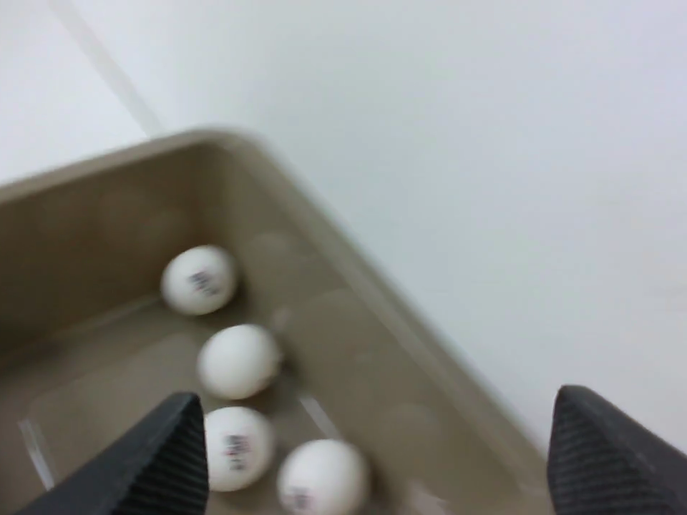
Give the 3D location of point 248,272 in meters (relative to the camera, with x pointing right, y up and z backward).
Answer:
(-0.059, -0.009, -0.406)

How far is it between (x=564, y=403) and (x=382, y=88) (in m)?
0.20

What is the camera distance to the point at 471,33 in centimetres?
22.4

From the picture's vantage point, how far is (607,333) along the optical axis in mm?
221

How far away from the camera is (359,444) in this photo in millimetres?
348

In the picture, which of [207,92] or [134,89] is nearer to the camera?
[207,92]

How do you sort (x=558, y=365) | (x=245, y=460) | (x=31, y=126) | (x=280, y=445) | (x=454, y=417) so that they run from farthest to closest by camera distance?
(x=31, y=126) > (x=280, y=445) > (x=245, y=460) > (x=454, y=417) > (x=558, y=365)

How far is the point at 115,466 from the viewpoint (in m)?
0.09

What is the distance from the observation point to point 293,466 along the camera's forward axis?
315 mm

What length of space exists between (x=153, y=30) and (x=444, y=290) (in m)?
0.33

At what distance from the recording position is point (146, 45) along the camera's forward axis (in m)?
0.52

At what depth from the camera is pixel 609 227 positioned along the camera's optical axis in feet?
0.67

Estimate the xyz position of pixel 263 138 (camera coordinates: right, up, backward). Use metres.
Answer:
(-0.048, 0.072, -0.395)

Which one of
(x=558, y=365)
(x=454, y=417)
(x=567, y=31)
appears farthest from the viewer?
(x=454, y=417)

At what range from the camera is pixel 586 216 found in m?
0.21

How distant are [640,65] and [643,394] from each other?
0.11 m

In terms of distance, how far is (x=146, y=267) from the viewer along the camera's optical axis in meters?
0.41

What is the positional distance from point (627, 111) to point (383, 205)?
0.463 feet

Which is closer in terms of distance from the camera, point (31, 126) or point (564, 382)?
point (564, 382)

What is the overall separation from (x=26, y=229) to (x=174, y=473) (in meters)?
0.30

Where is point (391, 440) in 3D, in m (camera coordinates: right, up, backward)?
(0.024, -0.093, -0.325)

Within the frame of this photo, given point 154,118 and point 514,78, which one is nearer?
point 514,78

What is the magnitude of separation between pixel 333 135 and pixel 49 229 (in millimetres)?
166
